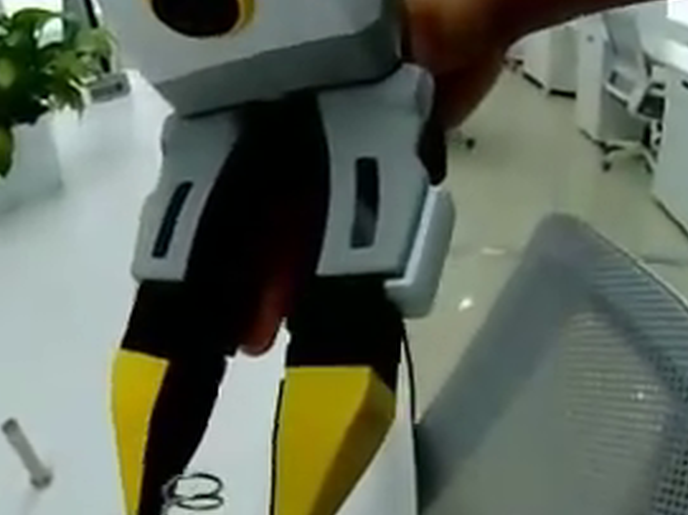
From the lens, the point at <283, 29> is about 5.1 in away.
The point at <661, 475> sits 7.9 in from the camera.
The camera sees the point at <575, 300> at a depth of 10.2 in.
